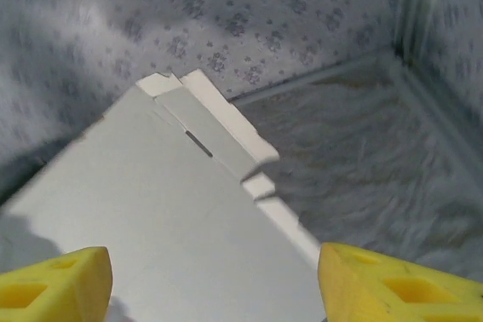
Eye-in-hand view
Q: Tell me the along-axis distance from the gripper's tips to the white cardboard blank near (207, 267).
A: The fingertips would draw level with the white cardboard blank near (207, 267) after a forward move of 8 inches.
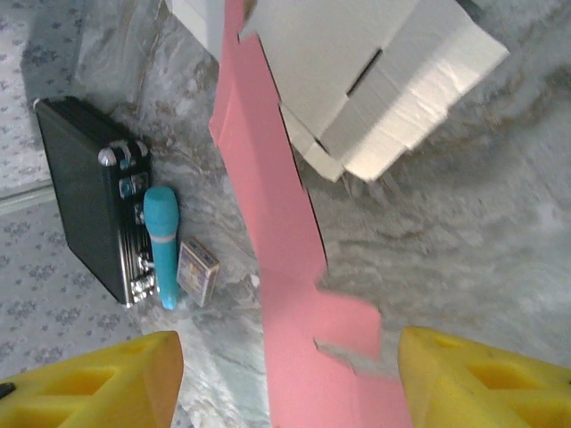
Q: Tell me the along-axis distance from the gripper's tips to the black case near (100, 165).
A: The fingertips would draw level with the black case near (100, 165) after a forward move of 14 inches.
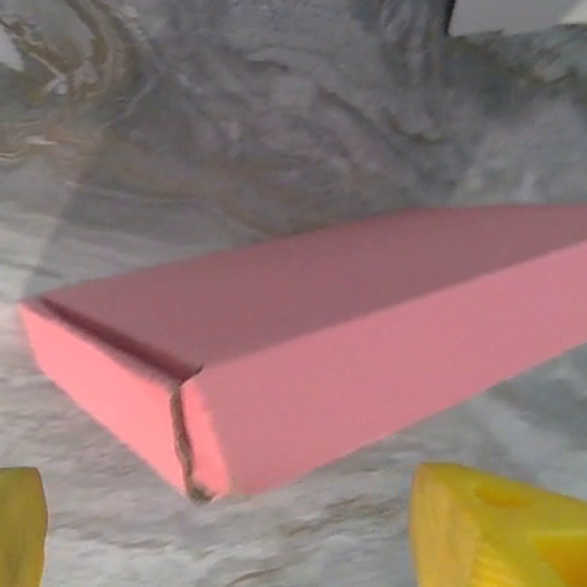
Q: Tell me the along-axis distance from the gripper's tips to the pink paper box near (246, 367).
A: The fingertips would draw level with the pink paper box near (246, 367) after a forward move of 2 inches.
